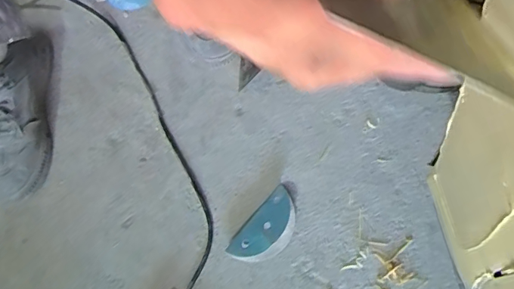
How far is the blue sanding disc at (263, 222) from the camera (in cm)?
63.0
